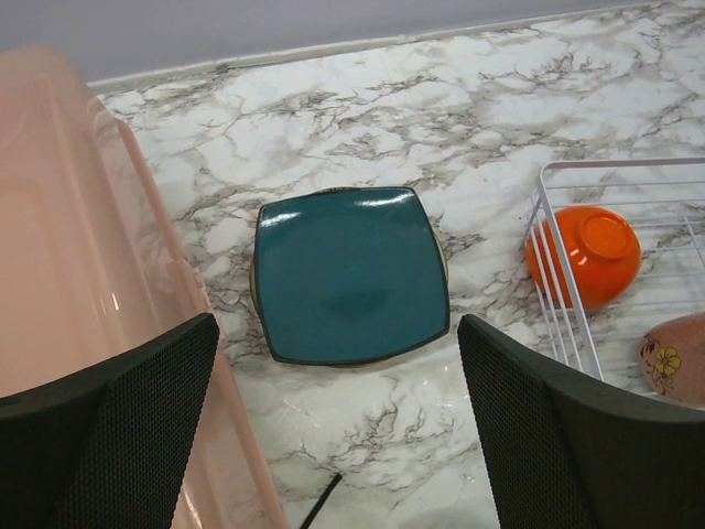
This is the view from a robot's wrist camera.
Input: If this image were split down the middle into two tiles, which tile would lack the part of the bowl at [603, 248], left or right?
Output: left
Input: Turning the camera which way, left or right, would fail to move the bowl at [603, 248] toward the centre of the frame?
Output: left
